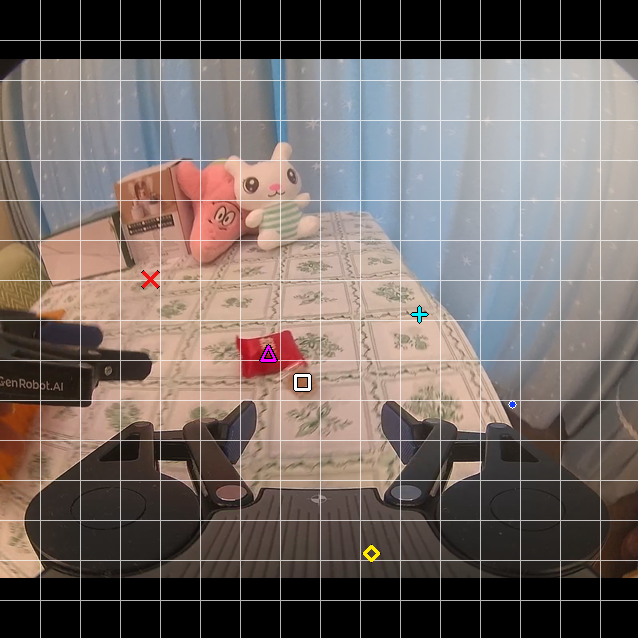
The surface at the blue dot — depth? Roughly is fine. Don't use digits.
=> One hundred centimetres.
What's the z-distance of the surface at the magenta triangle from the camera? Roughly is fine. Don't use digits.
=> Twenty-eight centimetres.
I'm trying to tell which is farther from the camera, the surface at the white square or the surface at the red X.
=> The surface at the red X.
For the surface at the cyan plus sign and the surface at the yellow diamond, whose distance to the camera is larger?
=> The surface at the cyan plus sign.
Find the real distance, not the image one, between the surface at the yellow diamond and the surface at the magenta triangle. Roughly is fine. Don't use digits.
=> Twenty-four centimetres.
